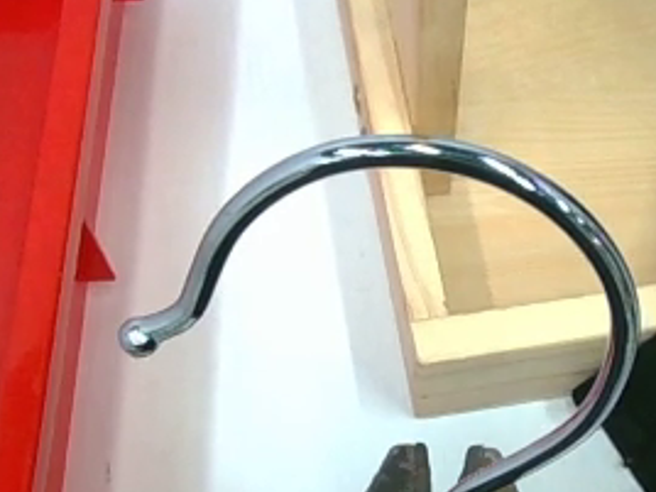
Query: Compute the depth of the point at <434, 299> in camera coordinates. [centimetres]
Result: 31.8
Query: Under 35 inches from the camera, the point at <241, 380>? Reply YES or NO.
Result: YES
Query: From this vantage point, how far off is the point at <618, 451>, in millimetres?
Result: 335
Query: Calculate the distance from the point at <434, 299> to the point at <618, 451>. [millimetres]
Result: 92
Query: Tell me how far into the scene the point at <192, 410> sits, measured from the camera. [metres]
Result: 0.358
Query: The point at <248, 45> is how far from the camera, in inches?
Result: 17.7
